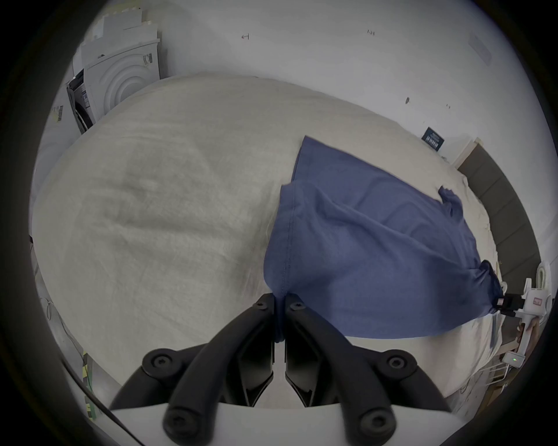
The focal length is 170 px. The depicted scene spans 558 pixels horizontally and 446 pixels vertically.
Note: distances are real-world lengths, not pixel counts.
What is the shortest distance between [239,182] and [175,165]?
0.390ft

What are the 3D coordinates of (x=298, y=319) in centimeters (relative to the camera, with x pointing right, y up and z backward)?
(1.0, -4.9, -7.5)

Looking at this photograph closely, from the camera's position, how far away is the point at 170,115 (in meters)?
0.310

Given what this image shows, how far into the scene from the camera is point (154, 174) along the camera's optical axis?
20.9cm

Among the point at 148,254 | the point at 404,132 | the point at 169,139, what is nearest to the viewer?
the point at 148,254

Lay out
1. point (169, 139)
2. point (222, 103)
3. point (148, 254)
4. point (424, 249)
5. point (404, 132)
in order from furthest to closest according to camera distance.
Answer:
point (404, 132), point (222, 103), point (169, 139), point (424, 249), point (148, 254)

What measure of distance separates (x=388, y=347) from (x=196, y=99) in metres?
0.721

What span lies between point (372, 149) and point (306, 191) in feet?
0.955

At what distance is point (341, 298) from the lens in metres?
0.172

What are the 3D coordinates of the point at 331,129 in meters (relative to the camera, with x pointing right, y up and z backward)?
(0.136, 0.245, -0.370)

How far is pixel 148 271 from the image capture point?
0.471 feet

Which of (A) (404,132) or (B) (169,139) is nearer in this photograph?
(B) (169,139)

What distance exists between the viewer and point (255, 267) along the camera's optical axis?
0.173 meters

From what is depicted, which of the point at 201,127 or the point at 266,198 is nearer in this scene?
the point at 266,198

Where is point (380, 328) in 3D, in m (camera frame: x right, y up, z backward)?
(0.128, -0.133, -0.155)

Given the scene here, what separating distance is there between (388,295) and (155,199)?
34.9 cm

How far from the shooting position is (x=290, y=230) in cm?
19.3

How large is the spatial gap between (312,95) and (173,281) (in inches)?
30.25

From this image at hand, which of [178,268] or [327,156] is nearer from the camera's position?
[178,268]

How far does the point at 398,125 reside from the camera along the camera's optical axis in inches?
26.29

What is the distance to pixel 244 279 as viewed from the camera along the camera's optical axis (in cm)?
16.4

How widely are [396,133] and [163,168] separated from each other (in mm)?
851

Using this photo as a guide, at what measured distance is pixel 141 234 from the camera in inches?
6.35
